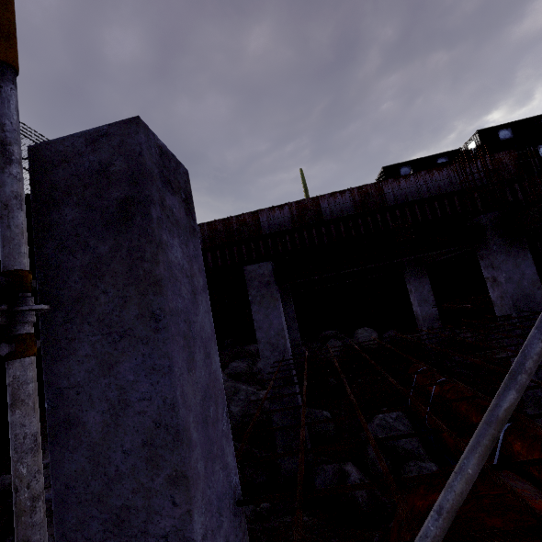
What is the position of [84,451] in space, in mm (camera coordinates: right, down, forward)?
(-786, 757, 1260)

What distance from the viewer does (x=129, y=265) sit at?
1.33 meters

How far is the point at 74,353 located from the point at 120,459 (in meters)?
0.49

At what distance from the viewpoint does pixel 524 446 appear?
4.44 m

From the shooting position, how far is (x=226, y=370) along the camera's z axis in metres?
11.8

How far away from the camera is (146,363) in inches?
49.9

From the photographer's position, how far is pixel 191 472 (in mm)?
1225

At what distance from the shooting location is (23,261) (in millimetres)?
1040

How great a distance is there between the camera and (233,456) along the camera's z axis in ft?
5.71

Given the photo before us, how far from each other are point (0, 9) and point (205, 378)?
5.97 ft

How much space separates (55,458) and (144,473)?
1.33 ft

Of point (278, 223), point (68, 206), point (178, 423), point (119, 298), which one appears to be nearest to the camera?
point (178, 423)

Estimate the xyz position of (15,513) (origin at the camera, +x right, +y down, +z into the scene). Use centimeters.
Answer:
(-78, 74, 92)

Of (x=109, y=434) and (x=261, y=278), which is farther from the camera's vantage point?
(x=261, y=278)

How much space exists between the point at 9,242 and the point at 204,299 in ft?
3.15

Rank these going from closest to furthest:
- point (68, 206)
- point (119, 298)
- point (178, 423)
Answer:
point (178, 423) < point (119, 298) < point (68, 206)

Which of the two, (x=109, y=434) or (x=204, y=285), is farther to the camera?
(x=204, y=285)

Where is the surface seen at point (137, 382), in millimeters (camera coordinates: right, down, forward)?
(-571, 472, 1264)

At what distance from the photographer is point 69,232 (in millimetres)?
1382

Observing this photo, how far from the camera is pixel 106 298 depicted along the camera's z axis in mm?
1323

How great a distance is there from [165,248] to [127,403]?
693 millimetres

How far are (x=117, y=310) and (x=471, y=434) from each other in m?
7.15

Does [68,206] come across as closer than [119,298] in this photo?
No
